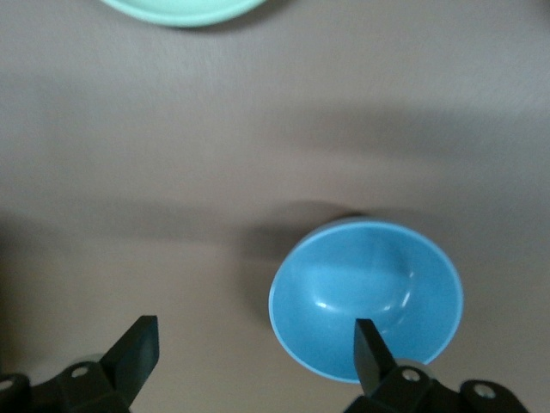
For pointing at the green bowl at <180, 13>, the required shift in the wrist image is up.
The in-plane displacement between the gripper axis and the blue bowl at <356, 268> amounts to 7.7 centimetres right and 0.2 centimetres up.
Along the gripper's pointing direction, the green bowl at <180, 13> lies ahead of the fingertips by 7.3 centimetres.
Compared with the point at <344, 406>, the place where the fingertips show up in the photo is higher.
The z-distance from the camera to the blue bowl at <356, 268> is 28.3 centimetres.
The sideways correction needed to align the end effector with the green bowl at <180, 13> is 5.5 centimetres left.
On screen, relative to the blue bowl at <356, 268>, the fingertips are lower.
